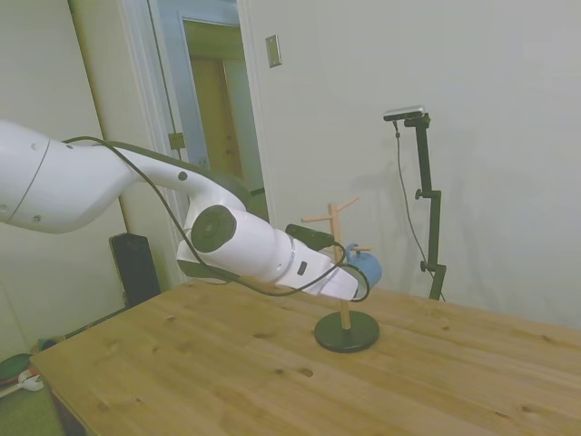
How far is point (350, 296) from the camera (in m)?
0.577
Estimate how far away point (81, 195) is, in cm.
41.1
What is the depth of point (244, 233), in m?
0.470
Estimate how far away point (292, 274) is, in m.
0.545
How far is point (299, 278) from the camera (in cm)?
54.1
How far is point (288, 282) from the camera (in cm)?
54.5
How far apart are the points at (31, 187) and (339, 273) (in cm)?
41.2
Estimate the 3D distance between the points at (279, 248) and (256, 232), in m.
0.055
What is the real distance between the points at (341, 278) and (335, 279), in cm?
1.2
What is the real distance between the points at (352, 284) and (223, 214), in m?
0.242
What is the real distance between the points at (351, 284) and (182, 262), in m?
0.269
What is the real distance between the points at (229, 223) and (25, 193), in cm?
22.6
